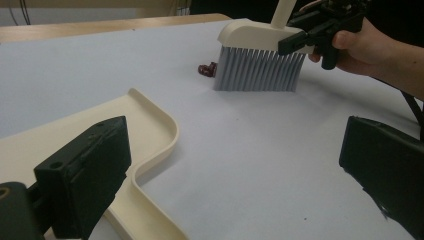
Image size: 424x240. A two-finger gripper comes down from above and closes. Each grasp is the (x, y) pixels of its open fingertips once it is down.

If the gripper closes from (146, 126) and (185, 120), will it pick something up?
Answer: Yes

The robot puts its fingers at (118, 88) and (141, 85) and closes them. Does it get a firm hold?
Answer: No

